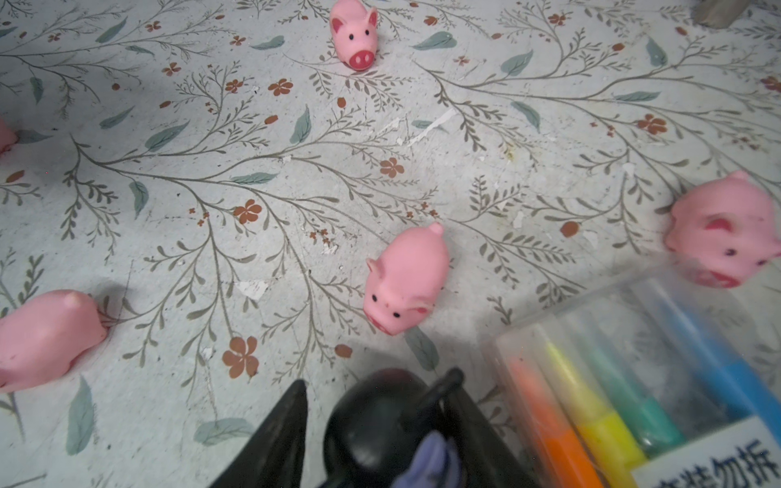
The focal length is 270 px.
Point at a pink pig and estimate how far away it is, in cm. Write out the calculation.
Location: (408, 273)
Opposite edges: (365, 312), (447, 249)
Apparent span = √((447 - 365)² + (312 - 249)²) = 103 px
Physical span ≈ 4.4 cm
Depth = focal length · physical span / apparent span = 270 · 4.4 / 103 = 11.5 cm
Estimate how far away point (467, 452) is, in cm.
7.5
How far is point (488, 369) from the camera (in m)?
0.122
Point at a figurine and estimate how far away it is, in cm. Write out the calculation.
Location: (354, 22)
Opposite edges: (332, 35), (377, 35)
Apparent span = 377 - 332 = 45 px
Physical span ≈ 3.1 cm
Depth = focal length · physical span / apparent span = 270 · 3.1 / 45 = 18.6 cm
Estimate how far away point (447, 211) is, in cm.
15.3
